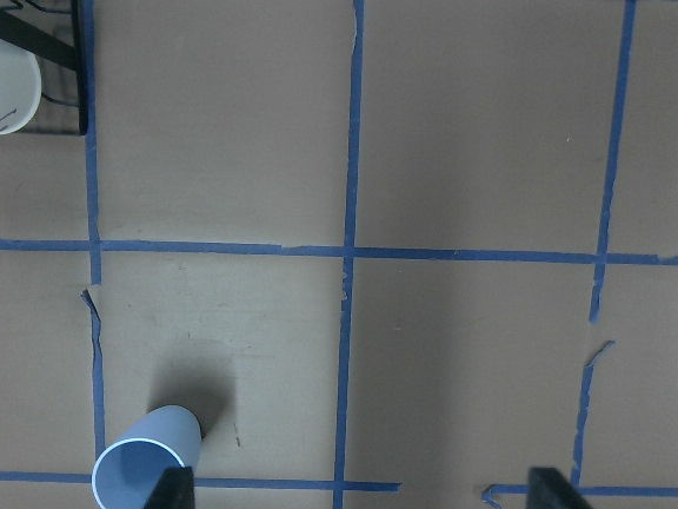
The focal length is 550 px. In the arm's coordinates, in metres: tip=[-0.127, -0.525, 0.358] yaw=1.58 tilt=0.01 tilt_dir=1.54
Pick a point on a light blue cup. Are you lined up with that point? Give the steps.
Light blue cup: pixel (163, 441)
Going straight down, the gripper lands at: (326, 301)
Gap right in the image ≈ -0.140 m
Gap up in the image ≈ -0.103 m
Image right, in the arm's axes = (cos(yaw), sin(yaw)) = (cos(1.58), sin(1.58)) = (-0.009, 1.000)
Image up, in the arm's axes = (-sin(yaw), cos(yaw)) = (-1.000, -0.009)
Move = gap right × image right + gap up × image up = -0.140 × (-0.009, 1.000) + (-0.103) × (-1.000, -0.009) = (0.104, -0.139) m
Goal = tip + move = (-0.127, -0.525) + (0.104, -0.139) = (-0.023, -0.664) m
Length of the move = √(0.104² + (-0.139)²) = 0.174 m
Lined up (within 0.02 m)? 0.174 ≥ 0.02, so no
